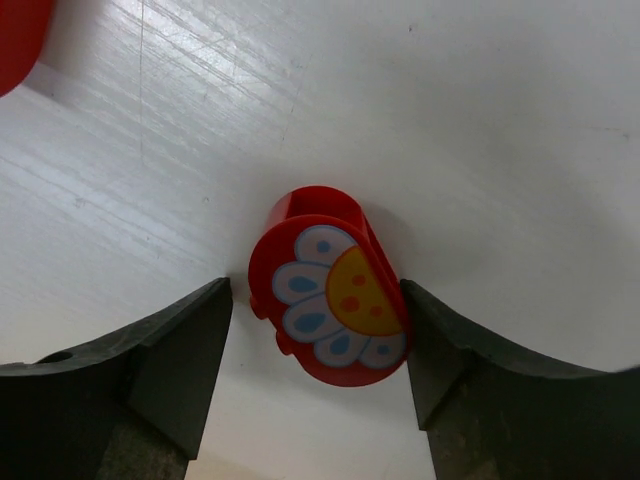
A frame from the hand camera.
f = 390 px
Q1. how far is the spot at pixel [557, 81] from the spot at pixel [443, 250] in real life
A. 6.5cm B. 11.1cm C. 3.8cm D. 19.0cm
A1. A. 6.5cm

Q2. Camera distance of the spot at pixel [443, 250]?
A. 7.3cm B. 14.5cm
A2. B. 14.5cm

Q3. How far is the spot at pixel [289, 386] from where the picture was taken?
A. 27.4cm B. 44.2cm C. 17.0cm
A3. C. 17.0cm

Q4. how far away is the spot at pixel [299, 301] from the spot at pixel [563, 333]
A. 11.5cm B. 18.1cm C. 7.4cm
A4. A. 11.5cm

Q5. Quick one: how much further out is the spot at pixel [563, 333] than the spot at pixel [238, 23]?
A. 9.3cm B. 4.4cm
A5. B. 4.4cm

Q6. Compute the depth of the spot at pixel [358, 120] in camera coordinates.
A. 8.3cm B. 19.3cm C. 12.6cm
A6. C. 12.6cm

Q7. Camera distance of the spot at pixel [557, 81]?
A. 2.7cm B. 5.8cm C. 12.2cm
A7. C. 12.2cm

